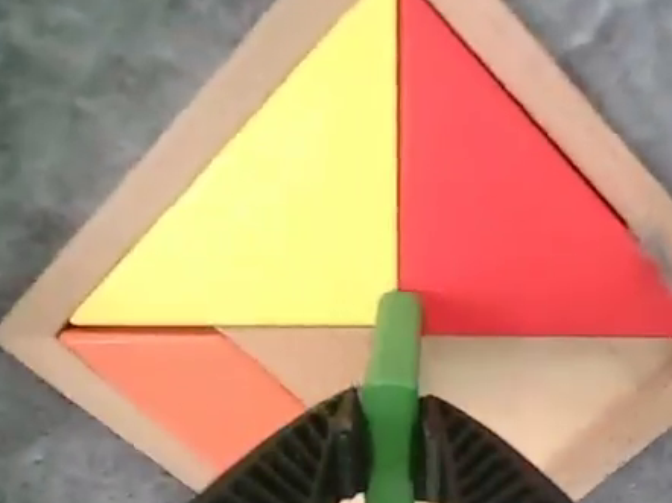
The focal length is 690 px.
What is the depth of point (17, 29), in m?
0.14
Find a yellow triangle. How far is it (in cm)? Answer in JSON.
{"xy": [282, 236], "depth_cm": 14.8}
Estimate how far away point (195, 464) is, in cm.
16.8
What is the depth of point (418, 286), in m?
0.15
